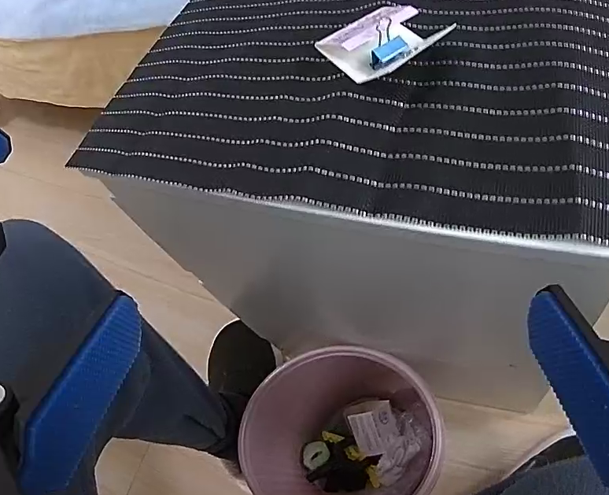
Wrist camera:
- How far away does the spot at 34,391 sit from the point where this was shot?
- 8 cm.
- Camera distance of the spot at 52,459?
- 7 cm.
- Give the depth of the spot at 208,275 relative to the camera.
- 49 cm.
- Let me know how far beyond the spot at 500,181 the spot at 376,245 sits along the viewing direction.
- 4 cm.
- Which is nearer in depth, the spot at 29,91 or the spot at 127,290?
- The spot at 127,290.
- Determine the distance from the spot at 376,245 to the spot at 52,459.
- 22 cm.
